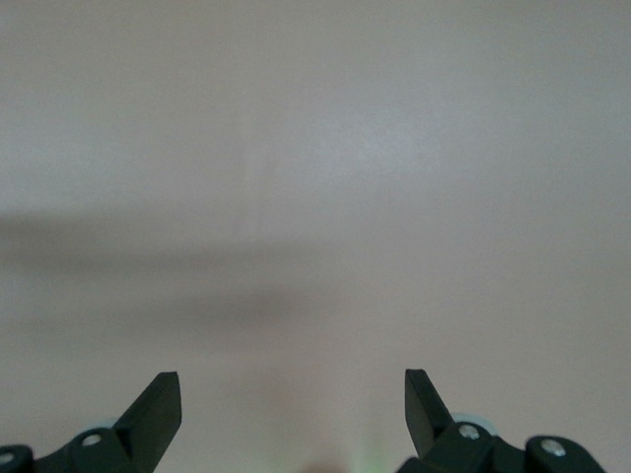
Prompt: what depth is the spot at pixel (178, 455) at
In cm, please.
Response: About 72.8 cm.

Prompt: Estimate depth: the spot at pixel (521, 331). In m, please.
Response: About 0.688 m.

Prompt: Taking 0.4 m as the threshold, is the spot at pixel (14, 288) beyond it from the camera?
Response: Yes.

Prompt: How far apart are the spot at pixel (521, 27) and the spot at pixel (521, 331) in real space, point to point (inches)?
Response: About 20.5 in.

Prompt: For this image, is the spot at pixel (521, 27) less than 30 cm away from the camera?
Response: No.

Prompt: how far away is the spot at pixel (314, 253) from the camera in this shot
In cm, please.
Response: About 67.2 cm.

